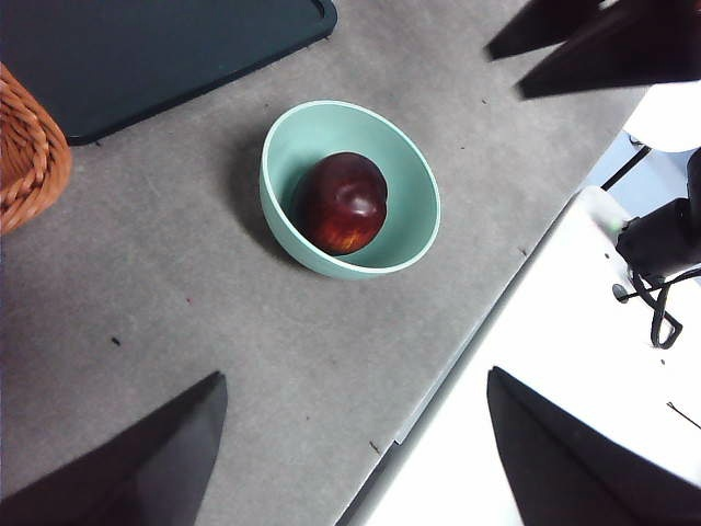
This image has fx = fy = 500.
pixel x=3, y=442 camera distance: 22.6cm.
camera-to-pixel x=587, y=126 distance: 55.6cm.
distance to pixel x=388, y=93 minus distance to pixel x=146, y=421: 33.9cm.
